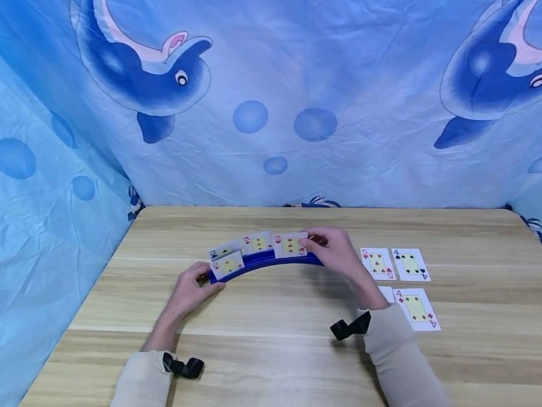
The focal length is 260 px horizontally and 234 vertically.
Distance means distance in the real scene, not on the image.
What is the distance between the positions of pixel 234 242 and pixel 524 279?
612 millimetres

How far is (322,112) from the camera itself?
1.693ft

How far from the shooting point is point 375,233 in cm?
63.5

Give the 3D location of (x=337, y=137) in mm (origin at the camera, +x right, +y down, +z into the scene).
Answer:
(142, -157, 555)

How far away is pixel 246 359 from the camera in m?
0.455

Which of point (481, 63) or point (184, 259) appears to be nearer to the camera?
point (481, 63)

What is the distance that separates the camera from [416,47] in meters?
0.410

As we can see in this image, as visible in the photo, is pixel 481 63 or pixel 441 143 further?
pixel 441 143

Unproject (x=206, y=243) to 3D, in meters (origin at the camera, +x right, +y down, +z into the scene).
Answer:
(-0.156, 0.107, 0.644)

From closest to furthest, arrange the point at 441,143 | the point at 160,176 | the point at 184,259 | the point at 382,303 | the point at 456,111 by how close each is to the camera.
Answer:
the point at 382,303 < the point at 456,111 < the point at 441,143 < the point at 184,259 < the point at 160,176

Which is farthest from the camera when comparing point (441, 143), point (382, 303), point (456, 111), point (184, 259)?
point (184, 259)

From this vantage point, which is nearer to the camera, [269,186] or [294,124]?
[294,124]

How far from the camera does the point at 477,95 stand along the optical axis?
1.502ft

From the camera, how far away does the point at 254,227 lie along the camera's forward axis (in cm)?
67.6

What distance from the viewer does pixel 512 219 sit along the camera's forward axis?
25.22 inches

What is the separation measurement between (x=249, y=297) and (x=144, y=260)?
27.1cm

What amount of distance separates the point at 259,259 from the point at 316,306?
156mm

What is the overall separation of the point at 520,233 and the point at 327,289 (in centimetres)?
51.0

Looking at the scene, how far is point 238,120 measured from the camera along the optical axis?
0.541 meters

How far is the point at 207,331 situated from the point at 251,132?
17.48 inches

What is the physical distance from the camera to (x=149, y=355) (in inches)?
16.27

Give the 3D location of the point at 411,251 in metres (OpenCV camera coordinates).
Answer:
(0.324, 0.123, 0.589)

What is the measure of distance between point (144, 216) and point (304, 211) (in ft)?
1.413
